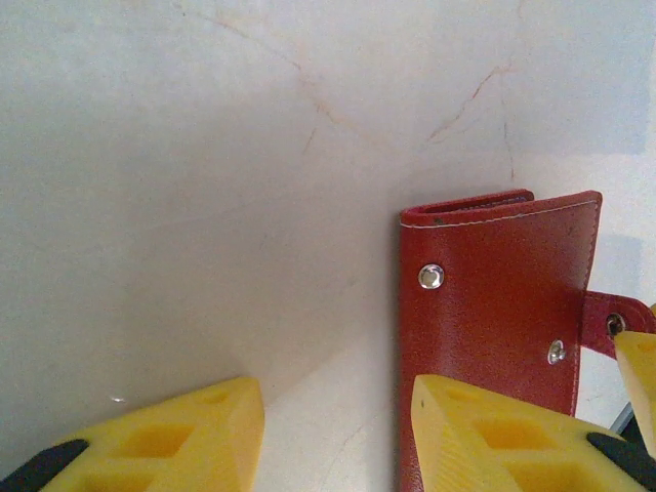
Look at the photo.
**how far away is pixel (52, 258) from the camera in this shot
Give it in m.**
Roughly 0.065 metres from the viewpoint.

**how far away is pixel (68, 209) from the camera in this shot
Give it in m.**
Roughly 0.065 metres from the viewpoint.

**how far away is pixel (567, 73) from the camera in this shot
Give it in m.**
Roughly 0.148 metres from the viewpoint.

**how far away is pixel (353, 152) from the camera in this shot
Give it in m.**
Roughly 0.097 metres from the viewpoint.

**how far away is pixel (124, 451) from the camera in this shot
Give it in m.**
Roughly 0.063 metres from the viewpoint.

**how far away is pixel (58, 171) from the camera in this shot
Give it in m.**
Roughly 0.064 metres from the viewpoint.

